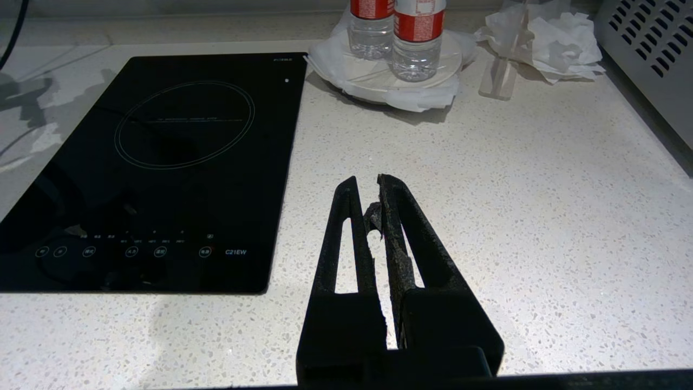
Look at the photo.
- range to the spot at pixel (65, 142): 46.6 cm
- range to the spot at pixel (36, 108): 52.3 cm
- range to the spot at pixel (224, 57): 58.7 cm
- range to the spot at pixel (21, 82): 56.6 cm
